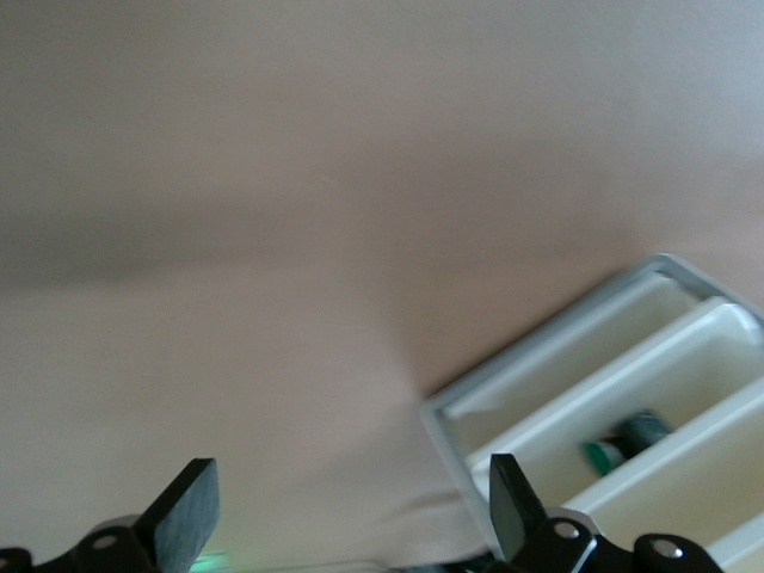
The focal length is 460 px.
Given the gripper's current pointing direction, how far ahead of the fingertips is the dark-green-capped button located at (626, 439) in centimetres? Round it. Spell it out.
Twenty-seven centimetres.

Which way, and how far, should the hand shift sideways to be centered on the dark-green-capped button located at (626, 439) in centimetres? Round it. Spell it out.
Right: twenty-four centimetres.

